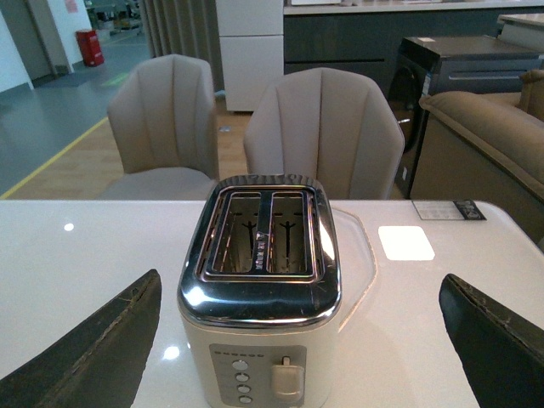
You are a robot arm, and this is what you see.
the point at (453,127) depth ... 149.7 centimeters
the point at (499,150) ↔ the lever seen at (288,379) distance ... 128.3 centimeters
